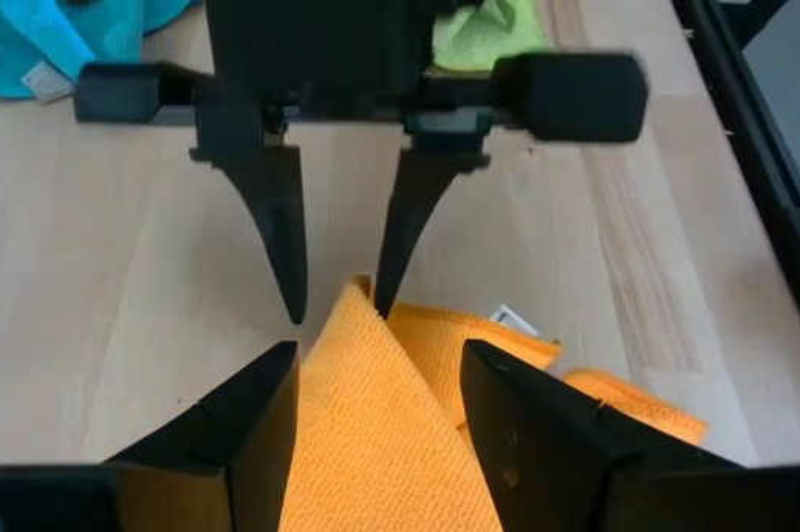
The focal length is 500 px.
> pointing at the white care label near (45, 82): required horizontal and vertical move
Left: 0.176 metres, up: 0.067 metres
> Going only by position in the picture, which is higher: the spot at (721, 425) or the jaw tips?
The jaw tips
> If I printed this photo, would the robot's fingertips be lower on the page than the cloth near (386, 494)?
No
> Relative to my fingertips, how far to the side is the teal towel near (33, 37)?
Left: 0.175 metres
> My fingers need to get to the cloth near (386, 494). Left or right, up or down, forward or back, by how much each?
Right: 0.008 metres, down: 0.066 metres, forward: 0.035 metres
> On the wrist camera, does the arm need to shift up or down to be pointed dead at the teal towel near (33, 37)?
Up
